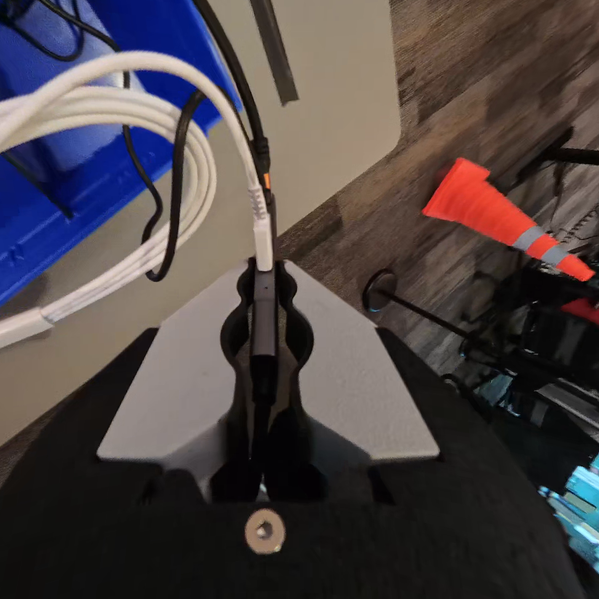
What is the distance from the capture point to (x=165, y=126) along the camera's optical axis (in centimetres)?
11.2

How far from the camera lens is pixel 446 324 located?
62.42 inches

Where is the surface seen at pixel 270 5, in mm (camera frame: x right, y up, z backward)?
(-30, 282, -321)

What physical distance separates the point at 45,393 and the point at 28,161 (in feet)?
0.758

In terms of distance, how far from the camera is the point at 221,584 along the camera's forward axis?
44 millimetres

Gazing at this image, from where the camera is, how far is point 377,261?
5.694ft

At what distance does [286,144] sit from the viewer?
39.5 centimetres

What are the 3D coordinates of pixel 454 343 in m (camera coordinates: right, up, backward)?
(1.212, -0.349, -2.849)

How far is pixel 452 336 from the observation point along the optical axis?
107.84 inches

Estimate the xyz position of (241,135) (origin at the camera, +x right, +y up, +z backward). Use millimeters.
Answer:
(-20, 55, -111)

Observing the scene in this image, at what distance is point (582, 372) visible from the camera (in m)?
2.296

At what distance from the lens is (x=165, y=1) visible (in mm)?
208

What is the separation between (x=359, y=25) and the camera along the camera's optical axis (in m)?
0.390

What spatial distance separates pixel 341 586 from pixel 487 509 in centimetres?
2.9
